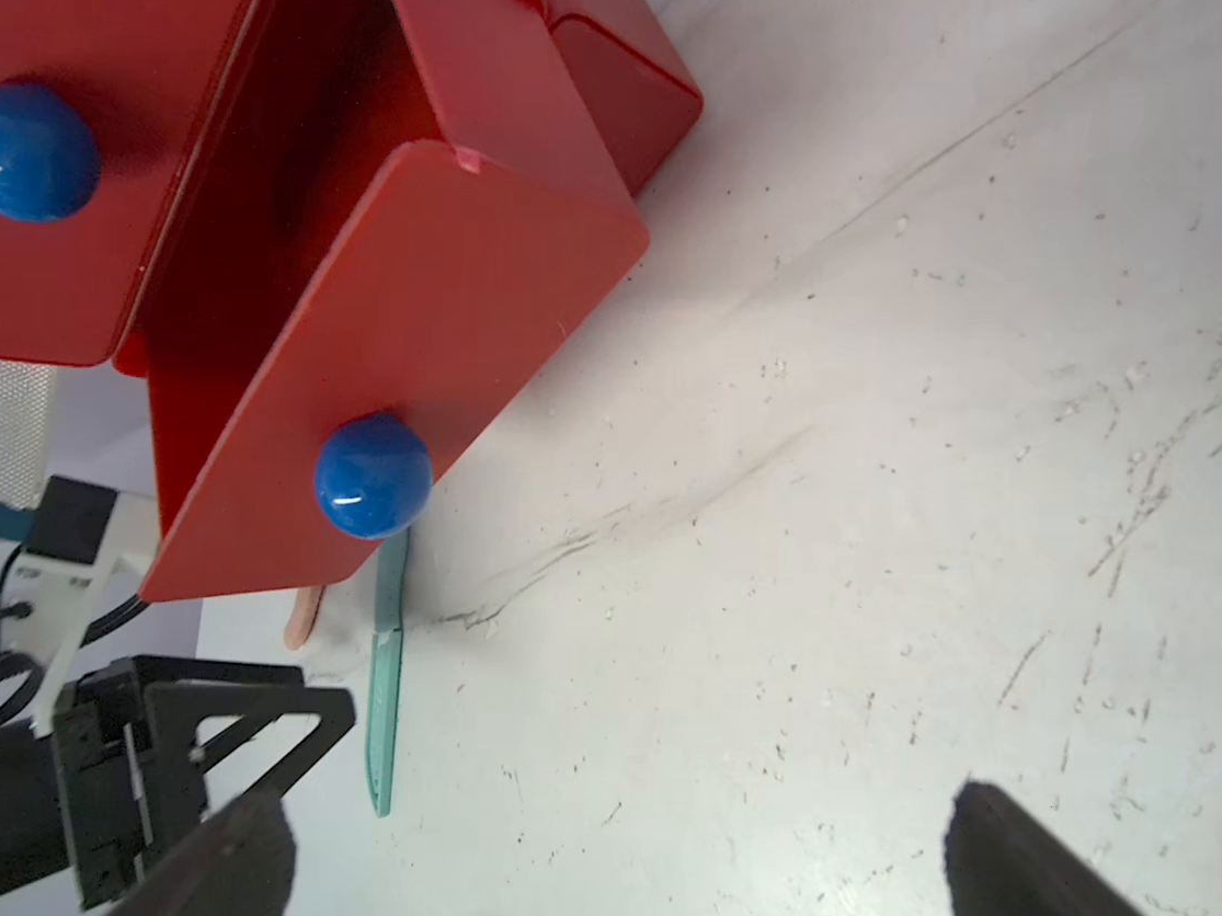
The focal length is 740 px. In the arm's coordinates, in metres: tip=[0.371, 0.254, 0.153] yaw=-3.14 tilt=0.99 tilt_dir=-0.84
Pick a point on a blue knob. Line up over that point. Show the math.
Blue knob: pixel (22, 147)
Going straight down, the gripper lands at: (988, 710)
Gap right in the image: about -0.140 m
Gap up in the image: about 0.122 m
Image right, in the arm's axes = (cos(yaw), sin(yaw)) = (cos(-3.14), sin(-3.14)) = (-1.000, -0.002)
Image up, in the arm's axes = (-sin(yaw), cos(yaw)) = (0.002, -1.000)
Move = gap right * image right + gap up * image up = -0.140 * (-1.000, -0.002) + 0.122 * (0.002, -1.000) = (0.140, -0.122) m
New position = tip + move = (0.371, 0.254) + (0.140, -0.122) = (0.511, 0.132) m
Length of the move = sqrt(0.140^2 + (-0.122)^2) = 0.186 m
Already lined up (within 0.02 m)? 0.186 >= 0.02, so no
